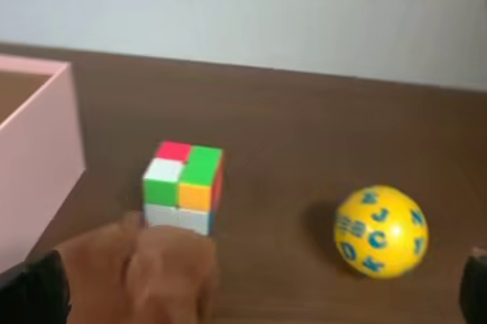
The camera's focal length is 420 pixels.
1. Suppose a coordinate system puts the yellow ball near (382, 236) at a higher x than the brown plush near (138, 268). Toward which image side, right or left, does x increase? Format: JSON
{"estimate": "right"}
2. If this photo were printed on thin paper and held up to a light, would the yellow ball near (382, 236) look to the right or left of the brown plush near (138, 268) when seen from the front? Format: JSON
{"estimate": "right"}
